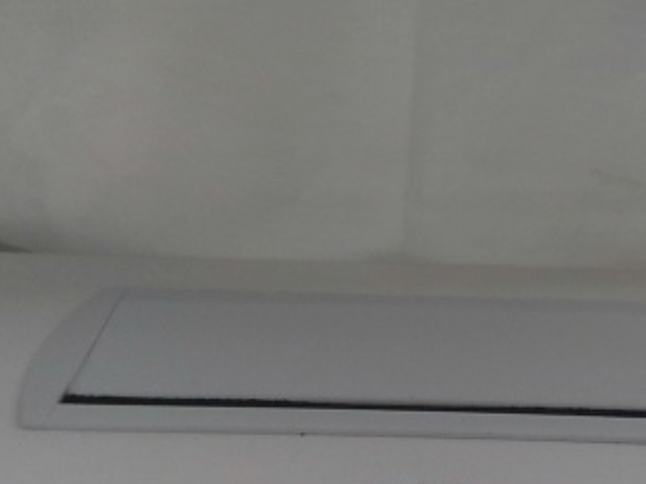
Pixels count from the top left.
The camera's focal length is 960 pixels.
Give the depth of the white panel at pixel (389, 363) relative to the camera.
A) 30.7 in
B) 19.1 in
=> B) 19.1 in
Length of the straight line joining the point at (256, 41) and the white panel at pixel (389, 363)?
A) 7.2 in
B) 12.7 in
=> A) 7.2 in
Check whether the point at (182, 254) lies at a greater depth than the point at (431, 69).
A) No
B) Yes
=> B) Yes
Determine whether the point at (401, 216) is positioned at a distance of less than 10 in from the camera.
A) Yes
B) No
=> B) No
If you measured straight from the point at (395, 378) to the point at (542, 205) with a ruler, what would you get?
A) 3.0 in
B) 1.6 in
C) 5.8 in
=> C) 5.8 in
